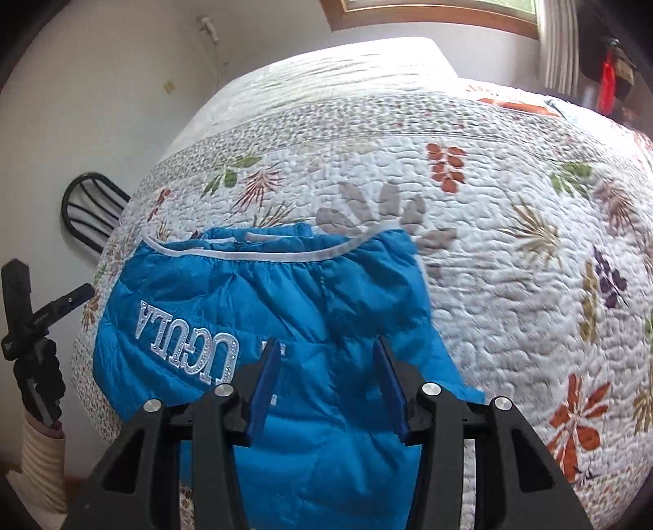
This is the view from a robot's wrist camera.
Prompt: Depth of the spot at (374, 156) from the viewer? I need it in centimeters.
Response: About 30.6 centimeters

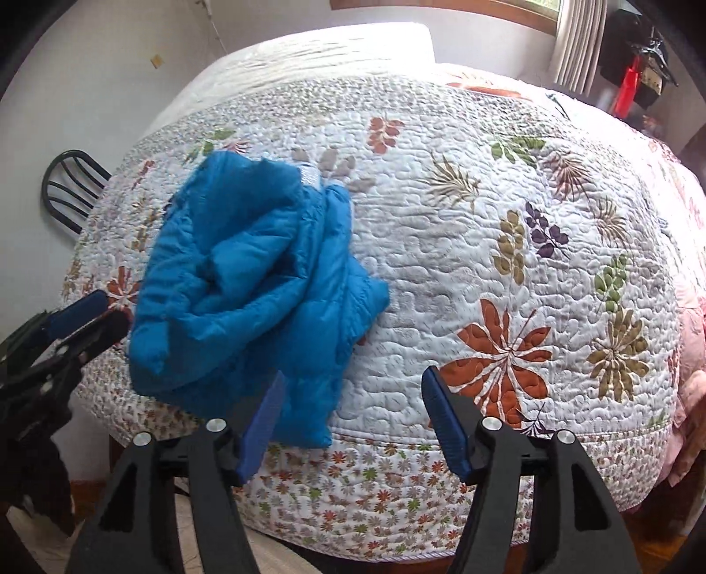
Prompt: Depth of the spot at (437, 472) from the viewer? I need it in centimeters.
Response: About 21.8 centimeters

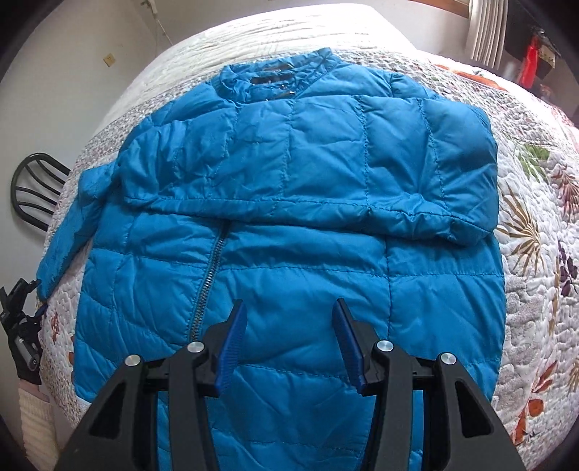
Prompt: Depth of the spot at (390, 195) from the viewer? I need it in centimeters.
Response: About 14.0 centimeters

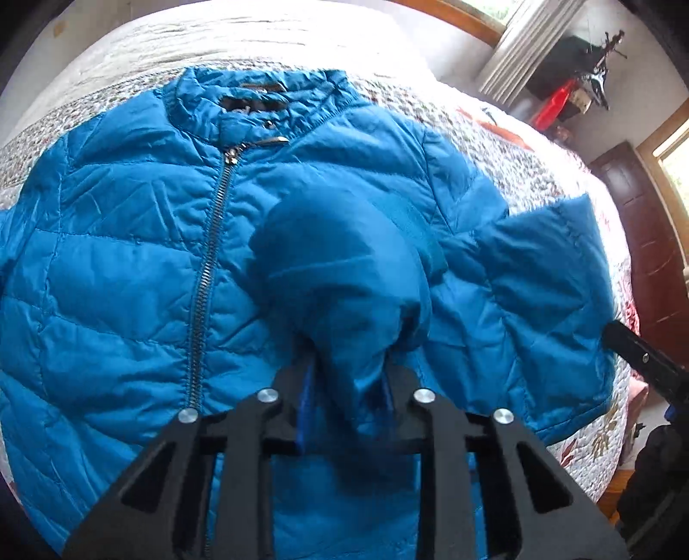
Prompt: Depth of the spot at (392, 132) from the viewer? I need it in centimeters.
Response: About 20.1 centimeters

